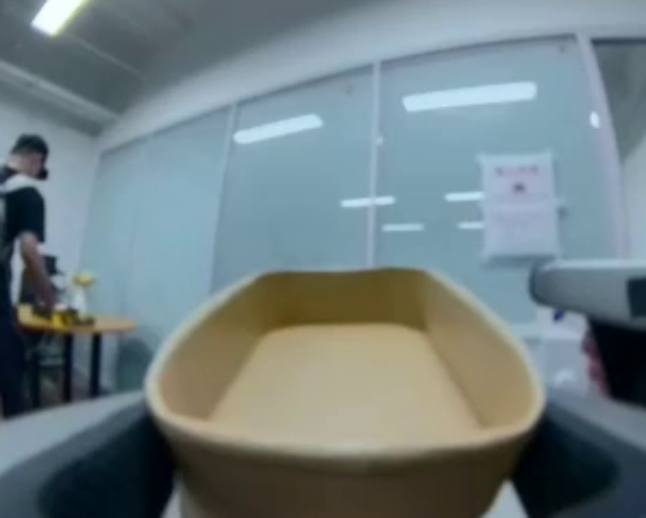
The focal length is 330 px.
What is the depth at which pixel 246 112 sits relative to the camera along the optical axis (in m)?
2.027

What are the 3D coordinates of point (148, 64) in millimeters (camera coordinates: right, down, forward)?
(-1809, -1961, 2837)

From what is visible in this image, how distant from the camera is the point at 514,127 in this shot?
4.120 feet

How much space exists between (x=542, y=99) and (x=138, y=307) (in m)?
2.864

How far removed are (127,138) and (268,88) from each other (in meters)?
1.715

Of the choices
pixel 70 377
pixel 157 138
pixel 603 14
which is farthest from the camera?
pixel 157 138

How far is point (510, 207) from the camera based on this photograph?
4.061 feet

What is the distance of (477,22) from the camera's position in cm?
137.7

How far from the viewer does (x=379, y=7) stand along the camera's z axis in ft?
5.468

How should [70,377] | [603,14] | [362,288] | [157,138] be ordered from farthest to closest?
[157,138], [70,377], [603,14], [362,288]

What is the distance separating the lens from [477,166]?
1.320m

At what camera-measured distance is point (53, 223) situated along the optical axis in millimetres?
2735

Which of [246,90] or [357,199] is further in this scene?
[246,90]

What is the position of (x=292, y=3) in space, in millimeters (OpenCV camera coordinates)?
(-244, -1867, 2012)

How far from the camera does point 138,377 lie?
2271mm

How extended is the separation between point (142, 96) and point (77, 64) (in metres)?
0.954

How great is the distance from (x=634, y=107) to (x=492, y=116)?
2.237ft

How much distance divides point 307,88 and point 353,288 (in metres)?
1.956

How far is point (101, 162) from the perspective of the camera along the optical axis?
298.3cm

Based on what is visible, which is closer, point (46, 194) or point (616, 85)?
point (616, 85)

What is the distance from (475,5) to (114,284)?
3.250 metres

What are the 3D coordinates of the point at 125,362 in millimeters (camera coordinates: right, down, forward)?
(-1563, 831, 2366)

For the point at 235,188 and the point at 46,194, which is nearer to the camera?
the point at 235,188
